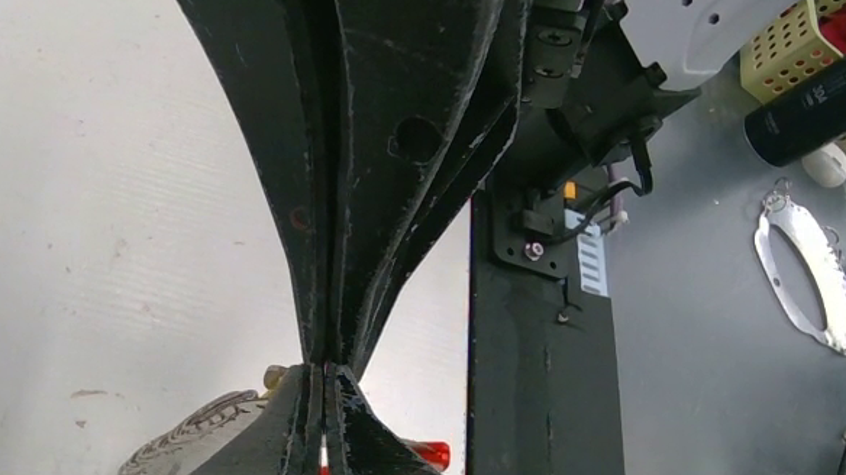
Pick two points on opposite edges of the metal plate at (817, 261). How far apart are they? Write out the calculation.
True span ≈ 17.8 cm
Edge pixels: (768, 194), (842, 354)
Span in pixels = √((842 - 768)² + (354 - 194)²) = 176 px
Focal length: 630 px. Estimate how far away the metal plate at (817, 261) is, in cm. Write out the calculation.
Depth = focal length × true span / span in pixels = 630 × 17.8 / 176 = 63.7 cm
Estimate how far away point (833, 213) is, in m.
0.701
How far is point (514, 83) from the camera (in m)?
0.127
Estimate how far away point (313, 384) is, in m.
0.125
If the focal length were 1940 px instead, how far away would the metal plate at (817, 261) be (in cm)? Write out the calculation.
Depth = focal length × true span / span in pixels = 1940 × 17.8 / 176 = 196.2 cm
